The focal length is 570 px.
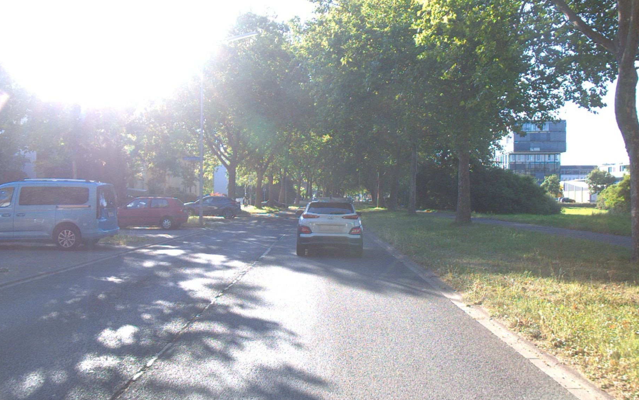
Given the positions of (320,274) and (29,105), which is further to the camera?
(29,105)

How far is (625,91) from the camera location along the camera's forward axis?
11.7 m

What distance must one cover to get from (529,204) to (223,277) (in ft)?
190

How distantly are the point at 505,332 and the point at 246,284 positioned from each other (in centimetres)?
489

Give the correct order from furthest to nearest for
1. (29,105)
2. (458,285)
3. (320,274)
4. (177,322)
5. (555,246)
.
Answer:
(29,105) > (555,246) > (320,274) > (458,285) > (177,322)

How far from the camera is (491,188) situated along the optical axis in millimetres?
61789

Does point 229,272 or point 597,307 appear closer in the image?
point 597,307

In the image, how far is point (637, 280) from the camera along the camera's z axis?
9282mm

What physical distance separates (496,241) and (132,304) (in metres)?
11.9

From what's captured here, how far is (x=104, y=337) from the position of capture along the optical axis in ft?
20.4

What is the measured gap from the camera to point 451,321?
7291mm

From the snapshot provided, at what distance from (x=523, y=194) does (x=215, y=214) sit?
39784 mm

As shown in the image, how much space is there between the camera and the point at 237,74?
4510cm

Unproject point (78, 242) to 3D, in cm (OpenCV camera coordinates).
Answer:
(-646, 109, 1520)

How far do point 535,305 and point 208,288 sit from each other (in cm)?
529

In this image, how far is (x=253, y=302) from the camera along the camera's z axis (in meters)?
8.45

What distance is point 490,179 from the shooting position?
65234mm

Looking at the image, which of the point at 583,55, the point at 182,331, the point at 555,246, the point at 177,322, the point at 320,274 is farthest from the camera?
the point at 555,246

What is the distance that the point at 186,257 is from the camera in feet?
48.1

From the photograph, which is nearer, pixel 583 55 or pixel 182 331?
pixel 182 331

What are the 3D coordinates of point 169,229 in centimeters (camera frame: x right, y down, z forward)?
(-674, 125, 2545)

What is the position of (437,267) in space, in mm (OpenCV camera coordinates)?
(2536, 1397, 12193)

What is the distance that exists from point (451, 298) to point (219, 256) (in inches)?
301
